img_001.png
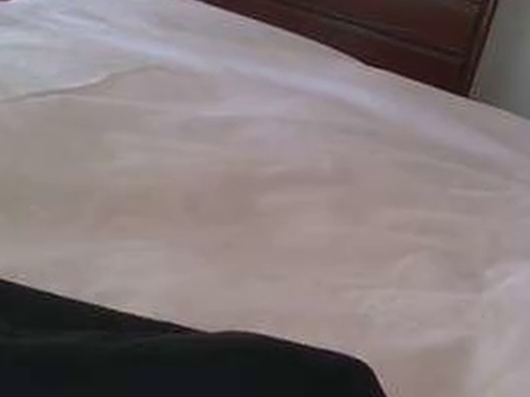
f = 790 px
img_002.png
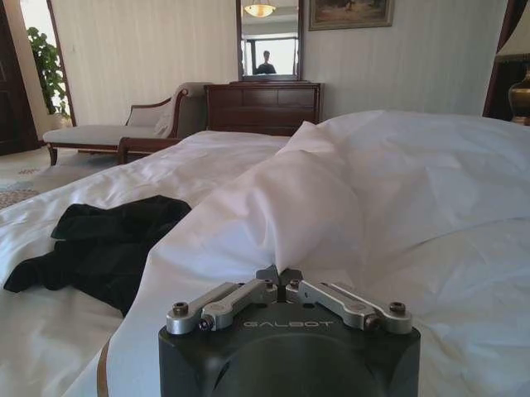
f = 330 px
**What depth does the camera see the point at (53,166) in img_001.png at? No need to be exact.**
0.55 meters

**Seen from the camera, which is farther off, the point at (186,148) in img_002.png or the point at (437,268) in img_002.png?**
the point at (186,148) in img_002.png

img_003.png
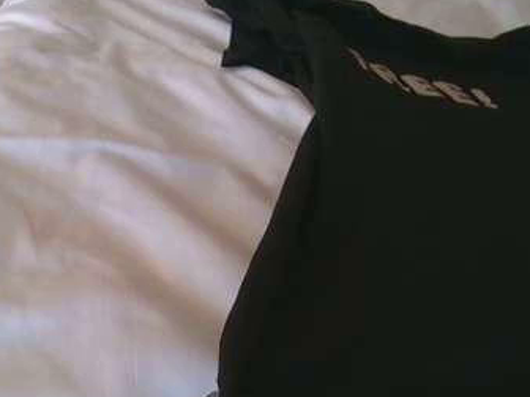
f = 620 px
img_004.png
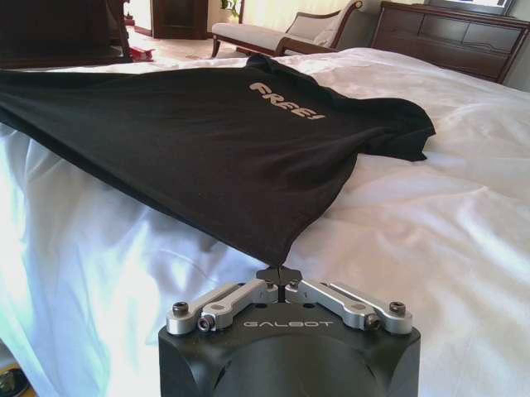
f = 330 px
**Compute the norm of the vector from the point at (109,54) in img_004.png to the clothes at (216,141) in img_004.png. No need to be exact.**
3.43 meters

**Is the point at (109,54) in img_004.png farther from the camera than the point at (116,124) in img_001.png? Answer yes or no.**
yes

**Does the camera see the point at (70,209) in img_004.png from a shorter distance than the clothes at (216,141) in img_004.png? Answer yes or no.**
yes

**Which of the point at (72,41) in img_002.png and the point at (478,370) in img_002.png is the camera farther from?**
the point at (72,41) in img_002.png

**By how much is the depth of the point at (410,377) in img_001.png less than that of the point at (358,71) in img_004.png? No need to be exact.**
0.66 meters

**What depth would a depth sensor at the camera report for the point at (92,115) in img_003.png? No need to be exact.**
0.43 meters

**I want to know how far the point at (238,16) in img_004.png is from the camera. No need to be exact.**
4.56 meters

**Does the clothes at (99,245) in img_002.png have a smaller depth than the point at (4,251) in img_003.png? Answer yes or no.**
no

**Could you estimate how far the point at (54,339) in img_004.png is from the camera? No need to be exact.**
0.36 meters

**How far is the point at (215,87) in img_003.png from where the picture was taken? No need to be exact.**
0.51 meters

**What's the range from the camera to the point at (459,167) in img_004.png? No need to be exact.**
0.52 meters

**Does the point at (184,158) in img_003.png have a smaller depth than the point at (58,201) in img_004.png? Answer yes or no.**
no

